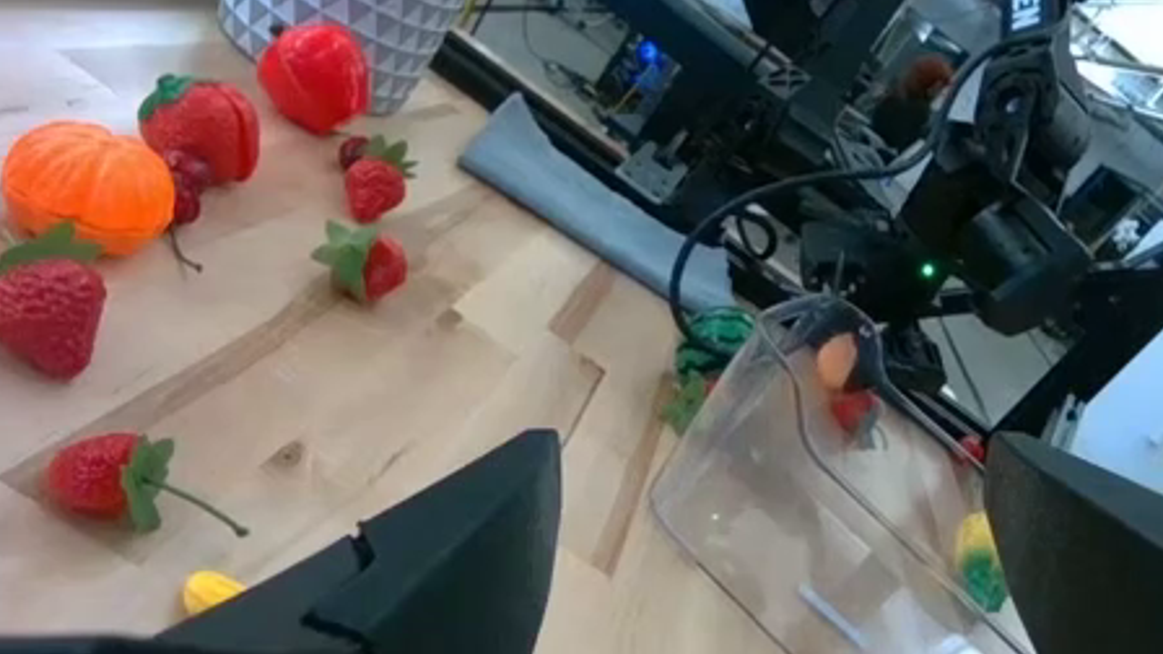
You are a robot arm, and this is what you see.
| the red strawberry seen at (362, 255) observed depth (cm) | 33 |
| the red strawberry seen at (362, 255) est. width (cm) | 3 |
